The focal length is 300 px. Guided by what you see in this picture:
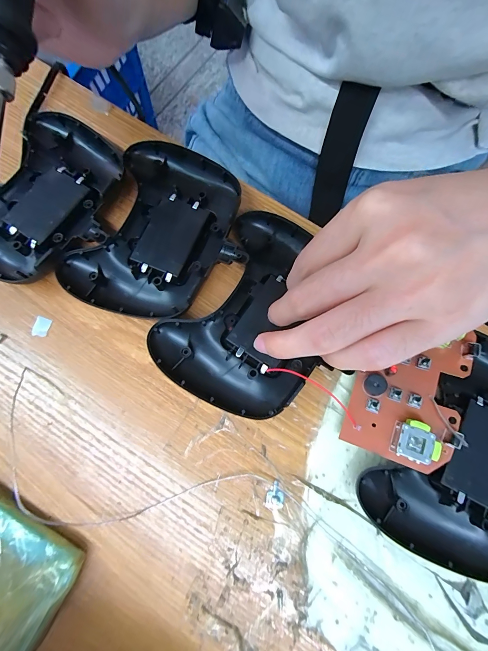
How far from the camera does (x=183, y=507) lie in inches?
6.79

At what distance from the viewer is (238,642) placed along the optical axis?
0.157 m

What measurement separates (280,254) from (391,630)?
0.717 ft

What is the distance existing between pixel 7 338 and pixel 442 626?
0.299 m

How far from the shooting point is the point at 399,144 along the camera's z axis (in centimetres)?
27.2

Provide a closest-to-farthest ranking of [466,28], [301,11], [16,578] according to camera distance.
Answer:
1. [16,578]
2. [466,28]
3. [301,11]

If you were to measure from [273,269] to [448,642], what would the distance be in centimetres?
22.3

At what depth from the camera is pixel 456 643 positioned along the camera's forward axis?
157 mm

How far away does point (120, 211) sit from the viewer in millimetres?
218

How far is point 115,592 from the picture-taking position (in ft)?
0.531

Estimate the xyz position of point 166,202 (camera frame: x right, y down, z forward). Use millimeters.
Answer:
(-53, -83, 206)

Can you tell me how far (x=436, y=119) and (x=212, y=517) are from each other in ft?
1.152

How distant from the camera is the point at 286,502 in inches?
6.84

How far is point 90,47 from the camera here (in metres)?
0.186

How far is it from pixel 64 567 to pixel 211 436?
0.311ft

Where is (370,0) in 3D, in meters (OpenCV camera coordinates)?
(0.077, -0.198, 0.184)

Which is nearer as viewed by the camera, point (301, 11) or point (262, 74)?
point (301, 11)

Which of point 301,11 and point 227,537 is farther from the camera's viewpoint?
point 301,11

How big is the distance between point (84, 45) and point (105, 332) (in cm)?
17.5

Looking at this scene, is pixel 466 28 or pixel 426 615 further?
pixel 466 28

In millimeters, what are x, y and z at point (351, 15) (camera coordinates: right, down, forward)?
(68, -197, 192)

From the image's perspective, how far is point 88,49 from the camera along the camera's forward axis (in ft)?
0.614

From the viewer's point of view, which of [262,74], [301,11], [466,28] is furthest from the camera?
[262,74]
